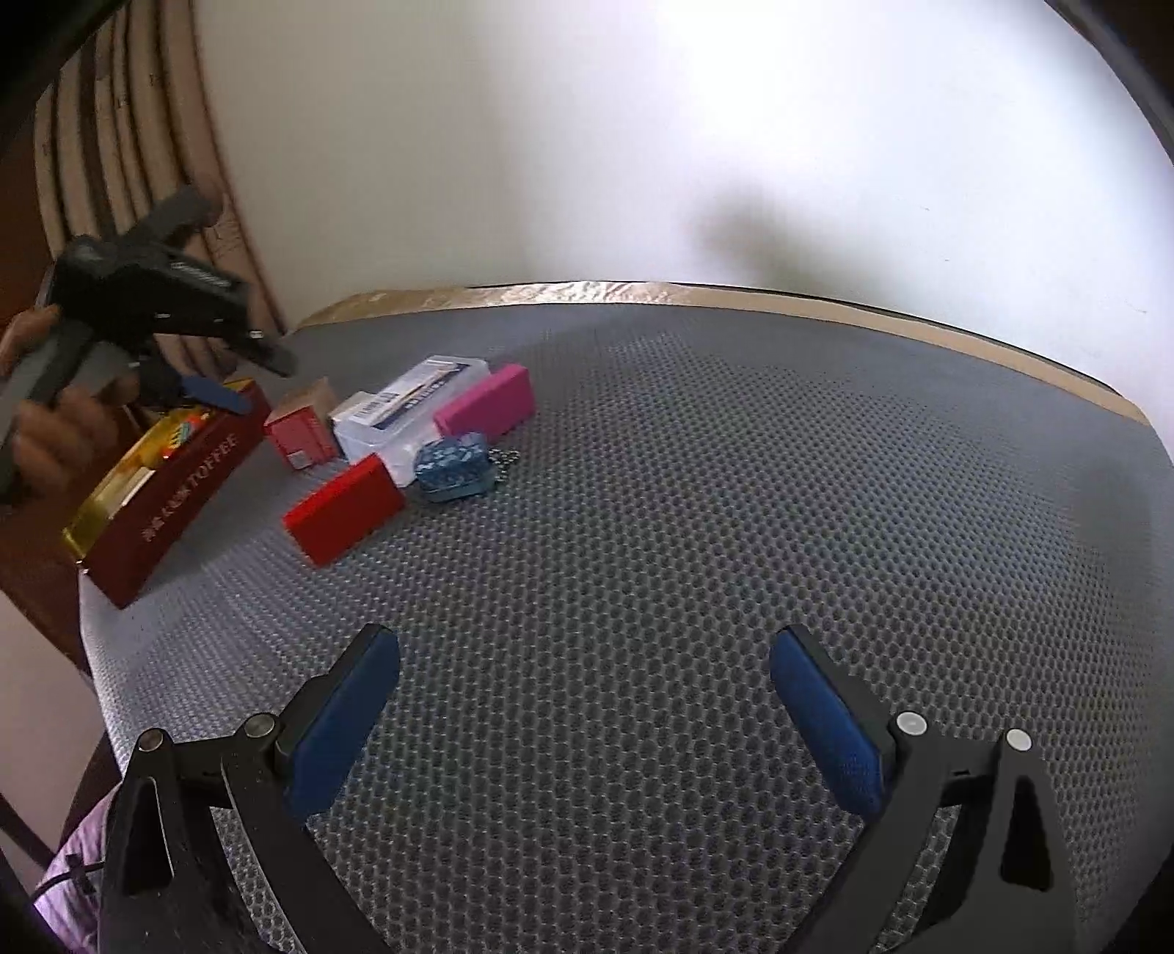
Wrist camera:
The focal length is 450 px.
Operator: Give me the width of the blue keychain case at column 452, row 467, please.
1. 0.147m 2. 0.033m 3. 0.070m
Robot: 2.
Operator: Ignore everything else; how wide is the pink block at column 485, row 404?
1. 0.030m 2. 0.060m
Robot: 1.
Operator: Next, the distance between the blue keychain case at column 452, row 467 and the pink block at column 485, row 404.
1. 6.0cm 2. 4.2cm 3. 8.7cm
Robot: 2.
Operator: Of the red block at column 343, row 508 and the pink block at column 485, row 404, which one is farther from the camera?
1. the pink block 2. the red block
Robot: 1.
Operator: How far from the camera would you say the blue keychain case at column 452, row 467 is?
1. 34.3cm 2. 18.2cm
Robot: 2.
